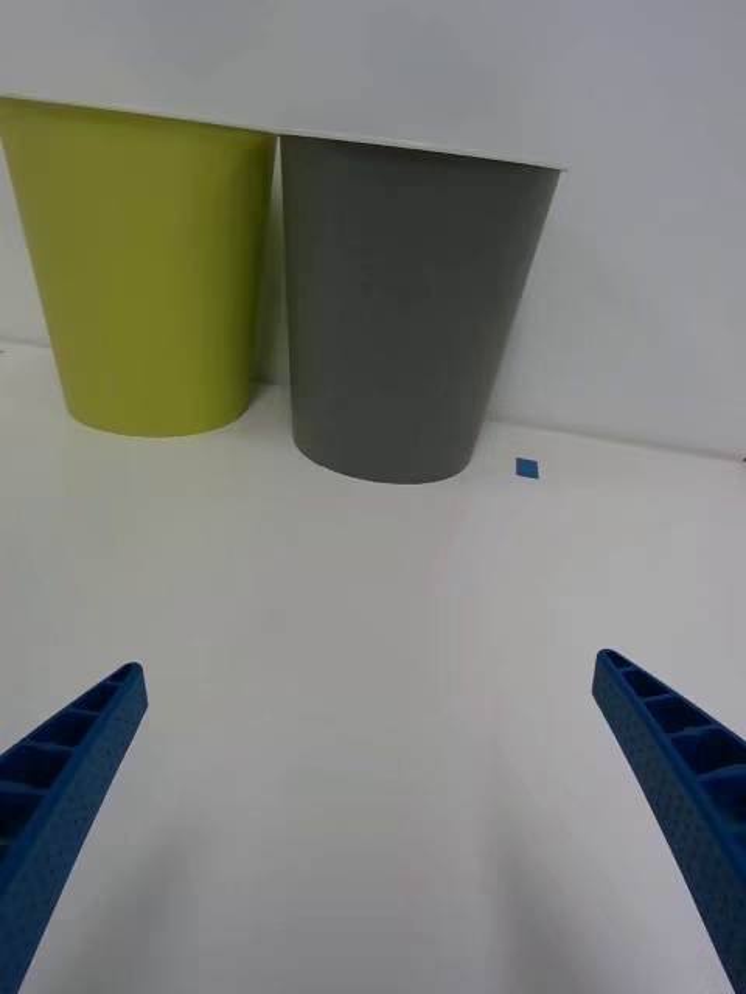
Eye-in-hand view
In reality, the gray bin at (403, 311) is 16.4 centimeters wide.
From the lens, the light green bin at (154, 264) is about 44.0 centimeters away.
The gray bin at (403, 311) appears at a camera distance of 40.2 centimeters.
